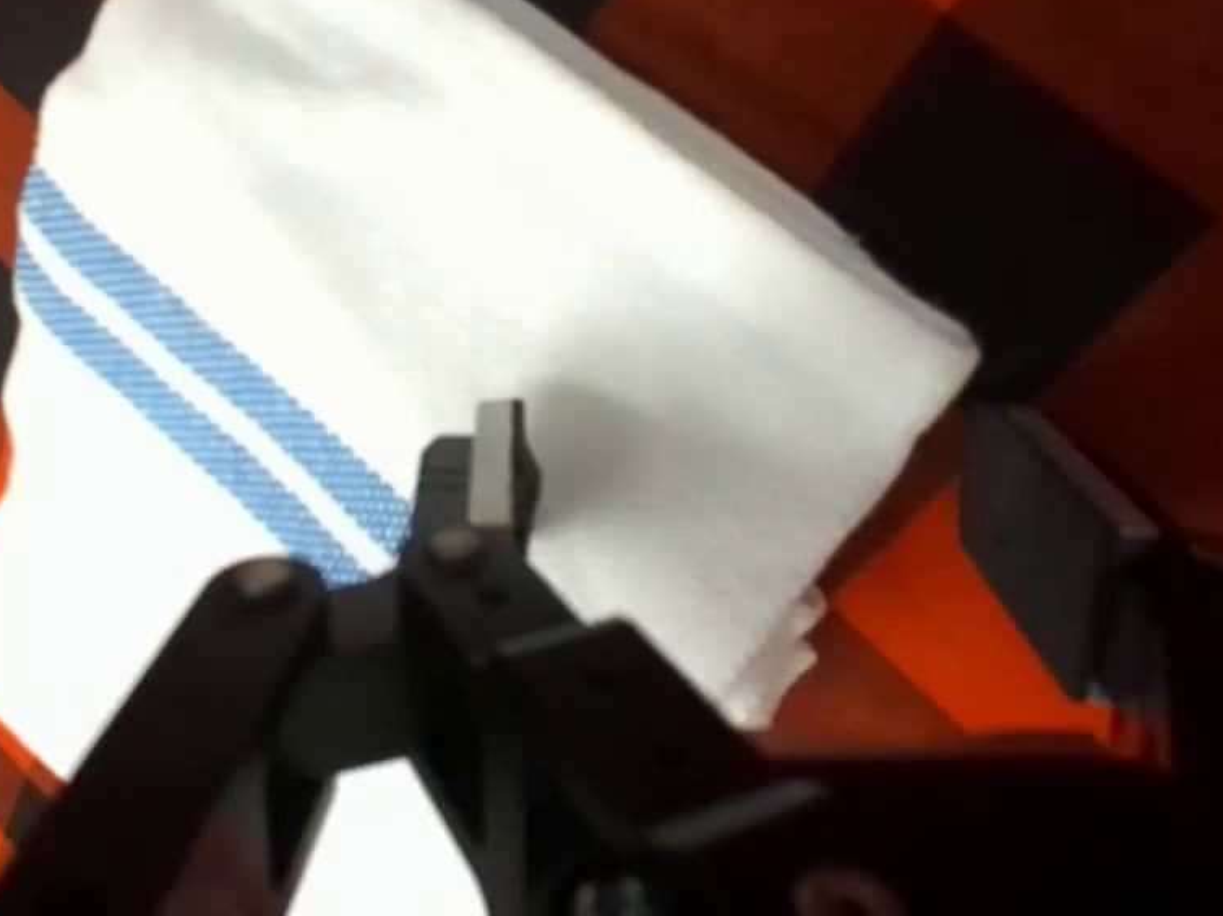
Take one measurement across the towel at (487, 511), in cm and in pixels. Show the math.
Actual span ≈ 14.8 cm
Opposite edges: (20, 215), (778, 696)
Span in pixels = √((778 − 20)² + (696 − 215)²) = 898 px
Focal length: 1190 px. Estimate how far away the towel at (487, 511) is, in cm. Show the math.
Distance = focal length × actual span ÷ span in pixels = 1190 × 14.8 ÷ 898 = 19.6 cm
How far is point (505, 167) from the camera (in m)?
0.170
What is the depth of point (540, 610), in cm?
11.2
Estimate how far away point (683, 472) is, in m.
0.168
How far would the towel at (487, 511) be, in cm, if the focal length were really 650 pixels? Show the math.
Distance = focal length × actual span ÷ span in pixels = 650 × 14.8 ÷ 898 = 10.7 cm
